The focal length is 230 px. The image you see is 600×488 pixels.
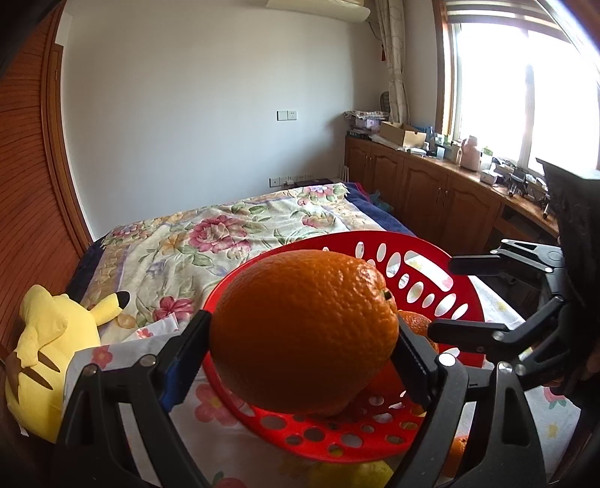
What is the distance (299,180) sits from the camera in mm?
2066

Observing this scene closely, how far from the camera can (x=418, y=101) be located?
4.777ft

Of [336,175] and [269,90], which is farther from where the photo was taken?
[336,175]

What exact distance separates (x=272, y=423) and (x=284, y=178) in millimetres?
2044

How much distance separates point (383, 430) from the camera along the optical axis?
123mm

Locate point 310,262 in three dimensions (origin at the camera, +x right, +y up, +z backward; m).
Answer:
(0.005, -0.005, -0.088)

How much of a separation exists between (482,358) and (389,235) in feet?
0.564

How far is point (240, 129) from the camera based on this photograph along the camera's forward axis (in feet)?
5.314

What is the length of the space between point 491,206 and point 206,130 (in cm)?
197.6

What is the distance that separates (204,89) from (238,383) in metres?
1.888

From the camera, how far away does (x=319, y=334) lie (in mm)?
73

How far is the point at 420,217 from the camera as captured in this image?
1.440 metres

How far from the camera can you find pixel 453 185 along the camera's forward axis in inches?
43.35

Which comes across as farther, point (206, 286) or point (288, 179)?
point (288, 179)

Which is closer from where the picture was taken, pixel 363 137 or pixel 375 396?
pixel 375 396

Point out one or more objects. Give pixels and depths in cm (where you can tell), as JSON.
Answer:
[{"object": "yellow plush toy", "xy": [48, 349]}, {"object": "floral quilt", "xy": [225, 232], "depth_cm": 96.2}, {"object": "small orange", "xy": [456, 456]}, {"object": "red perforated basket", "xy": [431, 270], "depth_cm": 35.0}]

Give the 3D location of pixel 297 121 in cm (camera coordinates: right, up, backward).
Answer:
(-0.4, 108.2, -175.0)

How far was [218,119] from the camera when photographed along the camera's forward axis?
59.27 inches
